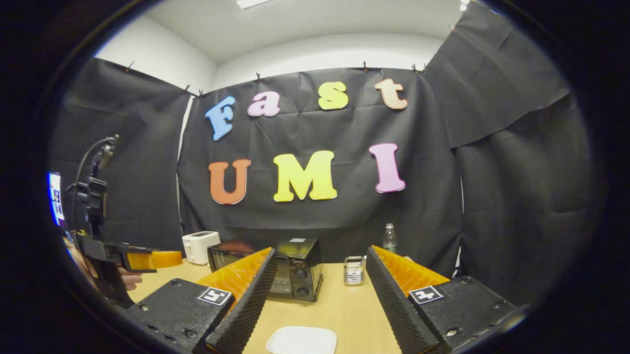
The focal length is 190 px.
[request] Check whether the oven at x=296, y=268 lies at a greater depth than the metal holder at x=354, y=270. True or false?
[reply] False
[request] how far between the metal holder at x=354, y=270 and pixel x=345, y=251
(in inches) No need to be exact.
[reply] 13in
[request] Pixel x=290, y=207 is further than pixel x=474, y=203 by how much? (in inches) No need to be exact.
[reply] 15in
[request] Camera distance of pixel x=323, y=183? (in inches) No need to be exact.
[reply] 40in
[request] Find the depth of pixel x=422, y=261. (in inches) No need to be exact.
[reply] 29in
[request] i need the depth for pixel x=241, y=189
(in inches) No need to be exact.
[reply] 42in
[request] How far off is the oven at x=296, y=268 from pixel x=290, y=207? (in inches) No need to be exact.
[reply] 23in
